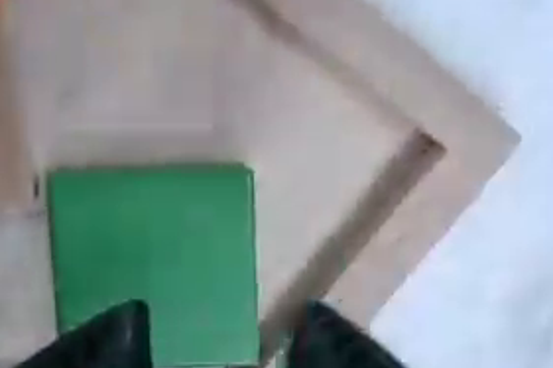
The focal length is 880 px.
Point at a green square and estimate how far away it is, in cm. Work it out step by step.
Position in the image: (162, 235)
Edges: (54, 270), (255, 263)
Span in the image = √((255 - 54)² + (270 - 263)²) = 201 px
Real span ≈ 3.6 cm
Depth = focal length × real span / span in the image = 880 × 3.6 / 201 = 15.8 cm
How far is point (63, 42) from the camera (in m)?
0.154
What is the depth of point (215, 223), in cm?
15.7
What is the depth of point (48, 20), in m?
0.154
